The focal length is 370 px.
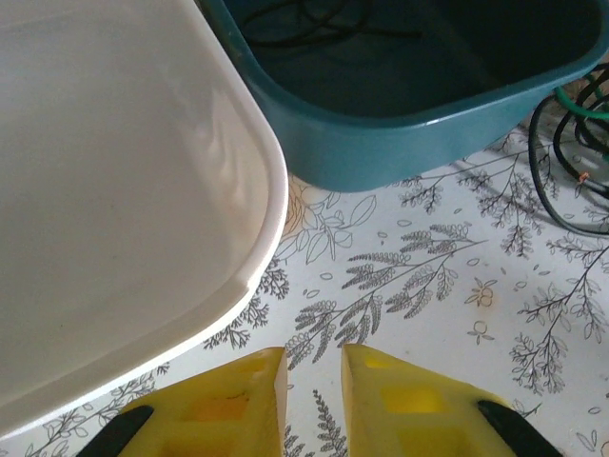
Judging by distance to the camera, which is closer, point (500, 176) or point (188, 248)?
point (188, 248)

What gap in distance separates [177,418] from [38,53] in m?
0.244

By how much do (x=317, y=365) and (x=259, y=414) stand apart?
95mm

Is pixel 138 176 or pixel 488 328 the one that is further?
pixel 138 176

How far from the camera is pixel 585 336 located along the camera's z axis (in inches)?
6.38

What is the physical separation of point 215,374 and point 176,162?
136 mm

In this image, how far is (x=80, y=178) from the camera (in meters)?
0.181

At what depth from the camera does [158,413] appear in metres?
0.062

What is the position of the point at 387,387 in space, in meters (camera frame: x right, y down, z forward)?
(0.015, 0.030, 0.071)

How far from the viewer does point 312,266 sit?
6.69 inches

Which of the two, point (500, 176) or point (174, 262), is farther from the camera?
point (500, 176)

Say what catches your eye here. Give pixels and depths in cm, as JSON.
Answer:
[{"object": "white tray", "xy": [113, 209], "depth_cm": 17.4}]

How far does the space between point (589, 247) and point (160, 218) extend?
20.9 centimetres

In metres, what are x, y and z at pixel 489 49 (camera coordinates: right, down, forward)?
(0.107, -0.106, 0.215)

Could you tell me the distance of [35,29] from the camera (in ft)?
0.725

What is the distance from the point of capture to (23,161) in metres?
0.183

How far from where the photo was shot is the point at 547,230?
7.23 inches

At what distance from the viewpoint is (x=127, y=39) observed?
8.66 inches
